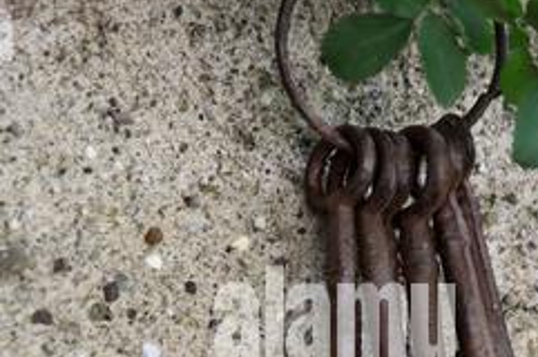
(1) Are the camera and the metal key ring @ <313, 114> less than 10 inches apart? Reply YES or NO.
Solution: NO
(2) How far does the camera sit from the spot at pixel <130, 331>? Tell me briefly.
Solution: That's 21.4 inches.
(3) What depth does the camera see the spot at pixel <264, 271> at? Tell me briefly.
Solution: The depth is 22.1 inches.
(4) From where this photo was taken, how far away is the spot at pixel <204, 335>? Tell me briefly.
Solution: About 21.7 inches from the camera.
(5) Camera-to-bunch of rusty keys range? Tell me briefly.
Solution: The depth is 21.5 inches.
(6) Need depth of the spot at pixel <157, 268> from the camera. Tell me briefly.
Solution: Looks like 21.7 inches.
